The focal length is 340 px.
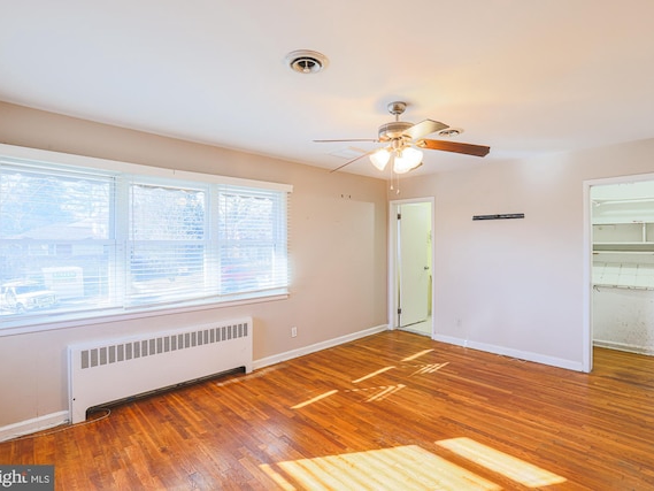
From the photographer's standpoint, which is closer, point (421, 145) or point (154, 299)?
point (421, 145)

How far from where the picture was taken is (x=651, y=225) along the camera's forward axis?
4.24 meters

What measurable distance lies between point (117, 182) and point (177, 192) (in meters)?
0.51

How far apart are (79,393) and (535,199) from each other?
4890 millimetres

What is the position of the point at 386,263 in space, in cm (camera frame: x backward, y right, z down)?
(-559, 99, 30)

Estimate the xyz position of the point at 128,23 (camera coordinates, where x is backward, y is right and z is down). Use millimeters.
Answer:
(-1649, -922, -1034)

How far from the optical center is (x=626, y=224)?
4.42m

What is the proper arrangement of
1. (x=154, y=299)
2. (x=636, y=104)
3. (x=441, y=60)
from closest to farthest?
(x=441, y=60) < (x=636, y=104) < (x=154, y=299)

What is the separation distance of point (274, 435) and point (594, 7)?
10.2 feet

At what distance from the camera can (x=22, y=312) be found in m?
2.69

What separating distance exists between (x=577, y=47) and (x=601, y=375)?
3.41m

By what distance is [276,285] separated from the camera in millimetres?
4158

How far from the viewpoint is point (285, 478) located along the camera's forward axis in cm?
211

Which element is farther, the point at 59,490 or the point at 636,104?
the point at 636,104

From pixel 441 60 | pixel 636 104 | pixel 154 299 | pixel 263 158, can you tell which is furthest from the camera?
pixel 263 158

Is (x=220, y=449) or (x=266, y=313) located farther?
(x=266, y=313)

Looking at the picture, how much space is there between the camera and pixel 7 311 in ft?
8.66

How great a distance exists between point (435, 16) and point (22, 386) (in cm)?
364

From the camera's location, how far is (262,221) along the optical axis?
406 centimetres

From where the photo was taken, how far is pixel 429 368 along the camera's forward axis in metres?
3.88

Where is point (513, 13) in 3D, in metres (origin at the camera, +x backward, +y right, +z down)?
(-1.48, 0.82, -1.02)

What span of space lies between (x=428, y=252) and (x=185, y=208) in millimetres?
4241

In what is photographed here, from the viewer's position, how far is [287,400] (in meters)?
3.16
